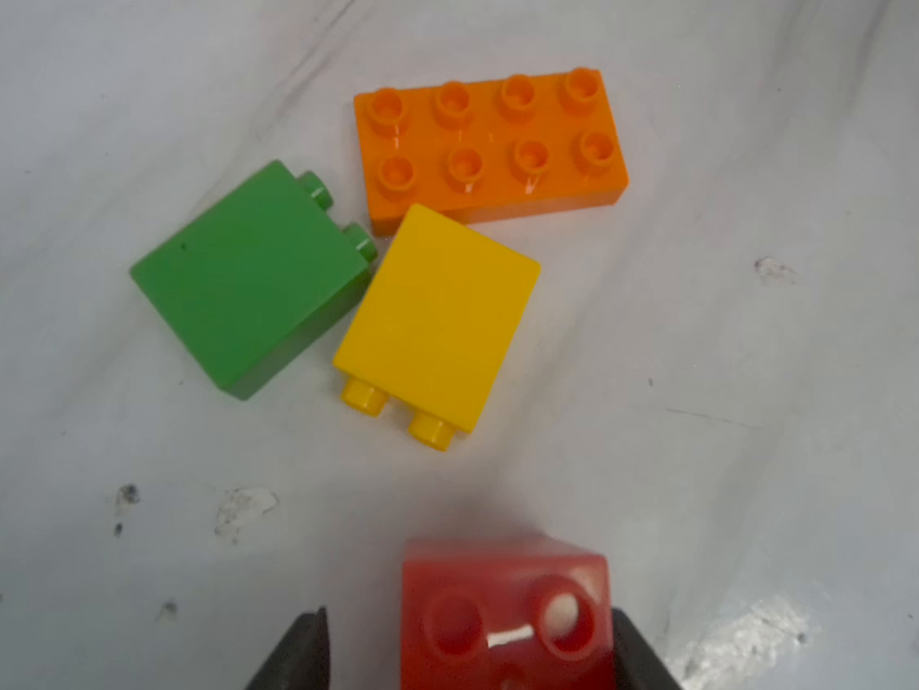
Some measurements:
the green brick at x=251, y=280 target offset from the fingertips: Left: 0.043 meters, then up: 0.046 meters, then forward: 0.043 meters
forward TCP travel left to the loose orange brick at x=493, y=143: 0.074 meters
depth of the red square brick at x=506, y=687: 0.079 meters
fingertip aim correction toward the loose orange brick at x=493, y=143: Right: 0.007 meters, then up: 0.066 meters
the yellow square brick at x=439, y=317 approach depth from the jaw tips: 0.041 meters
